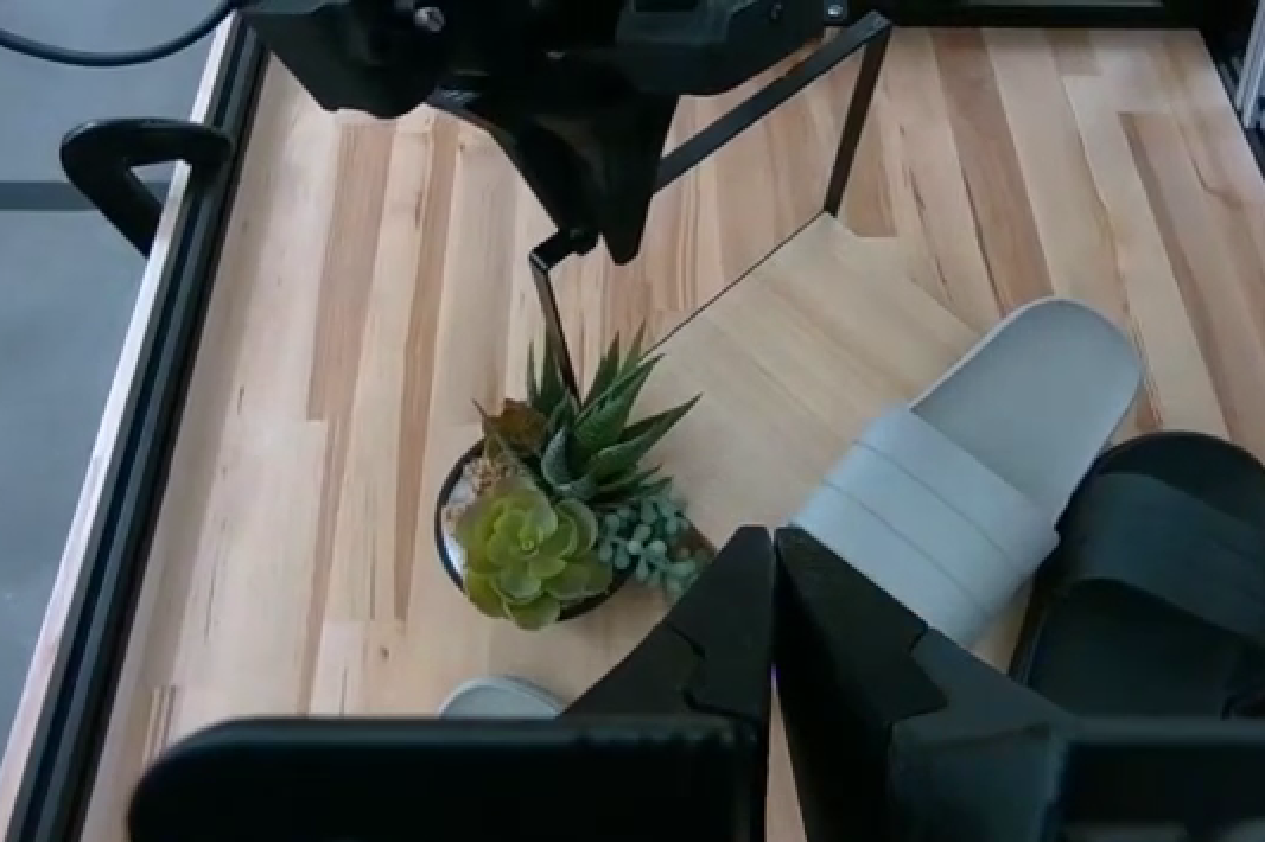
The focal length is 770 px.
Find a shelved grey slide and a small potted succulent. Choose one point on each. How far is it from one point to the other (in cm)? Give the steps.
Shelved grey slide: pixel (933, 508), depth ≈ 34.5 cm
Small potted succulent: pixel (563, 525), depth ≈ 35.0 cm
Gap in the image plane ≈ 16.7 cm
Depth gap = 35.0 − 34.5 = 0.5 cm
Distance = √(gap in the image plane² + depth gap²) = √(16.7² + 0.5²) = 16.7 cm
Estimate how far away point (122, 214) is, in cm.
50.5
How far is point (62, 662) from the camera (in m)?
0.374
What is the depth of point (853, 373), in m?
0.426
